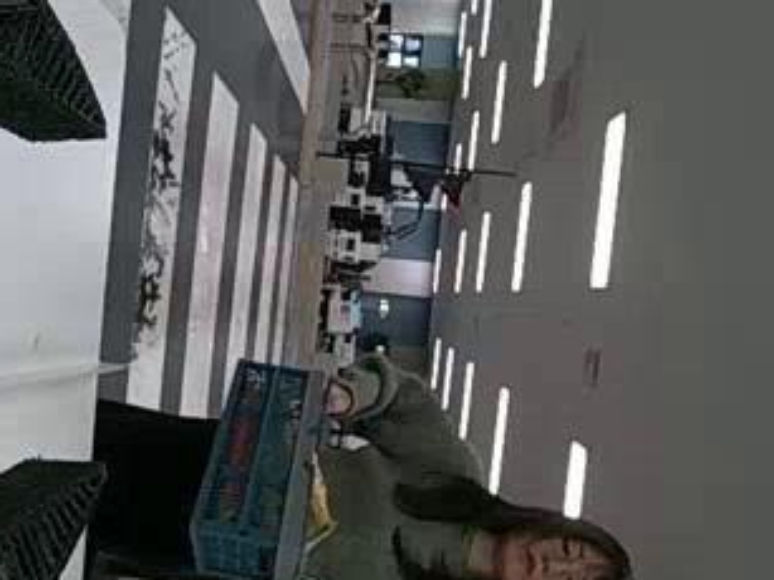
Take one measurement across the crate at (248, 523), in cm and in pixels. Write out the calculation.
Real size ≈ 15.4 cm
Edge pixels: (210, 465), (312, 483)
Apparent size = √((312 - 210)² + (483 - 465)²) = 104 px
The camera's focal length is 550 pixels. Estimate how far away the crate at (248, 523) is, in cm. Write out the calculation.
Distance = focal length · real size / apparent size = 550 · 15.4 / 104 = 81.4 cm
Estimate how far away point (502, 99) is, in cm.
815.6
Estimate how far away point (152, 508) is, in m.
1.02
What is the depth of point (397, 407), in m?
1.16
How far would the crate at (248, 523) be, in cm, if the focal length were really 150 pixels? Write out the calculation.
Distance = focal length · real size / apparent size = 150 · 15.4 / 104 = 22.2 cm
